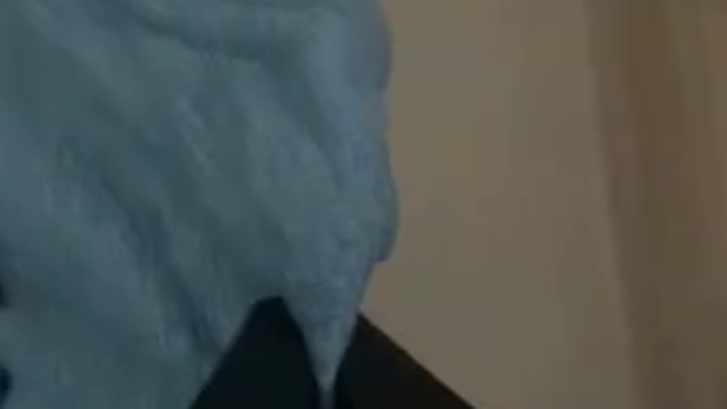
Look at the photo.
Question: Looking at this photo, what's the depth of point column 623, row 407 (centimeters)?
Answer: 26.7 centimeters

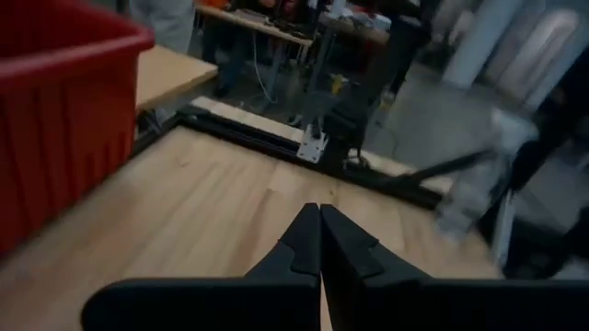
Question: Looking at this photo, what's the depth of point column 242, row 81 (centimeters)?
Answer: 339.3 centimeters

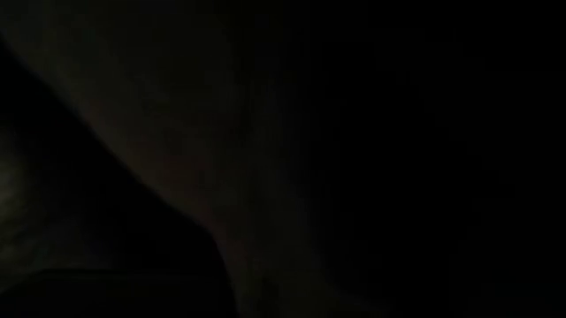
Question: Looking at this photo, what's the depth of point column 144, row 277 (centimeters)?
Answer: 3.5 centimeters

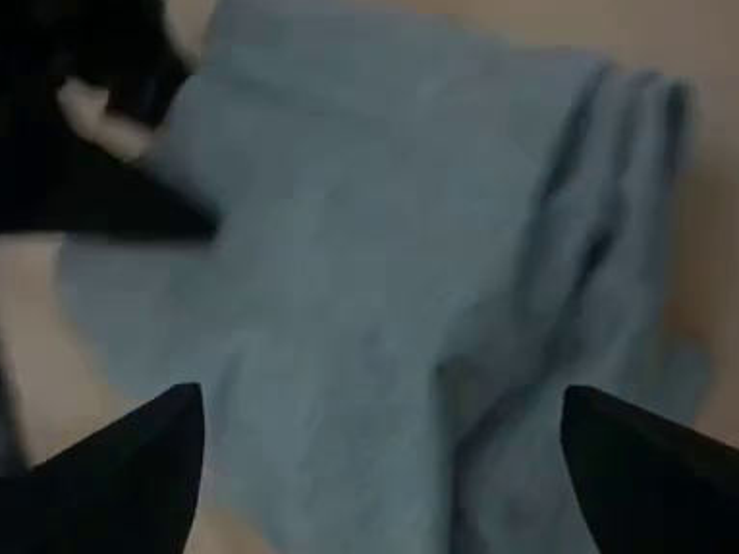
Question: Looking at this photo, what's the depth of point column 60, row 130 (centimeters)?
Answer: 19.3 centimeters

